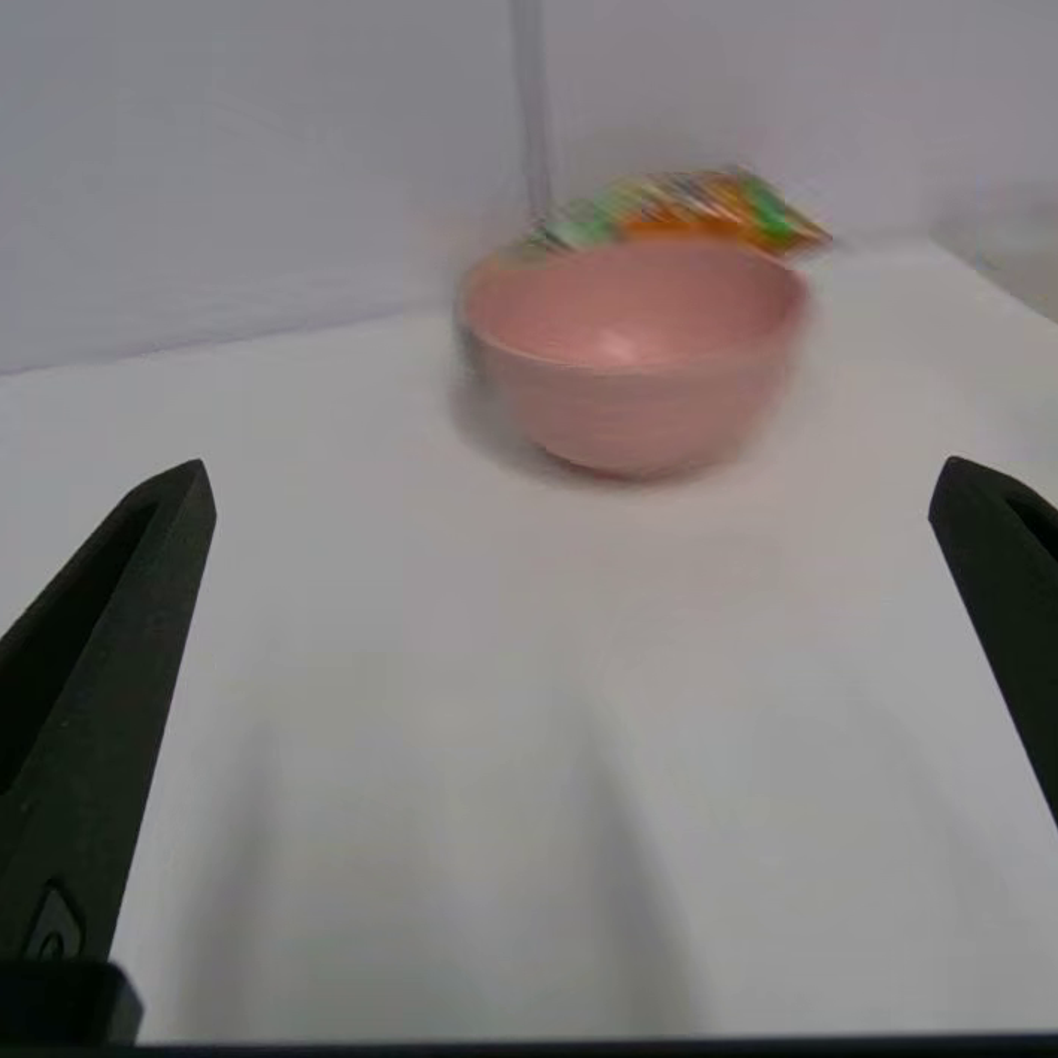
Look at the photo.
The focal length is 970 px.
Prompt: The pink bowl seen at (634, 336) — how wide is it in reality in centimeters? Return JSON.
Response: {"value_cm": 12.5}

